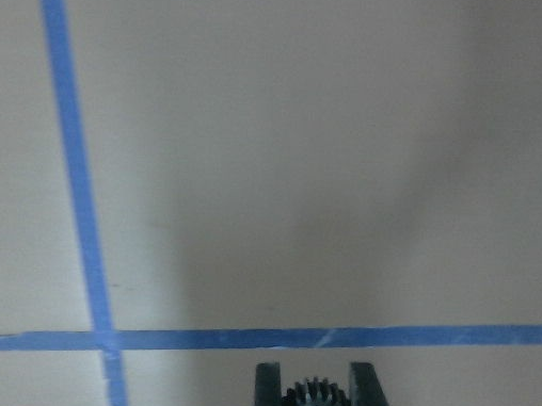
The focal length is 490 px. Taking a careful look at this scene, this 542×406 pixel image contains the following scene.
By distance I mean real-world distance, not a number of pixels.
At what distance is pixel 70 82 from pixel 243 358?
0.147 m

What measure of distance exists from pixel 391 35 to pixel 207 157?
0.092m

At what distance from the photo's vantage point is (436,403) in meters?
0.233

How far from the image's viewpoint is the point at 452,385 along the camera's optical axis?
0.231 m

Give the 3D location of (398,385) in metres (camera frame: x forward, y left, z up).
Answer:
(0.232, -0.061, -0.087)

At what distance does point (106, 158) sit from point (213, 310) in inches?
3.34

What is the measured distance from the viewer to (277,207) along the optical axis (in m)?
0.220

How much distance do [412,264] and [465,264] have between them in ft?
0.077

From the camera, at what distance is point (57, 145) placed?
22.1 cm

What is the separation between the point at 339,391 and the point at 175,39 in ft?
0.501

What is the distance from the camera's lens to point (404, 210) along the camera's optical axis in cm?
21.7

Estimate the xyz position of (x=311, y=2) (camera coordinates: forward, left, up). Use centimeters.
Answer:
(20.4, -1.6, 8.2)

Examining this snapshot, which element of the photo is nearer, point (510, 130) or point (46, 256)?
point (510, 130)

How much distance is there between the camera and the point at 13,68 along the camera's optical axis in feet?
0.709

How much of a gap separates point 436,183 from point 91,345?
178mm

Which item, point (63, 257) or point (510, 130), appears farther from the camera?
point (63, 257)

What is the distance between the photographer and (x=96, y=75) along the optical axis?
0.215m

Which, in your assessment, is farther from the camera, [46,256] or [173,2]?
[46,256]

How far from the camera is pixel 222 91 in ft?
0.698

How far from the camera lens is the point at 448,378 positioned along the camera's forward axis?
23.0 cm

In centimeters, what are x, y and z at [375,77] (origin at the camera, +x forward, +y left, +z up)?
(20.8, -4.3, 5.3)
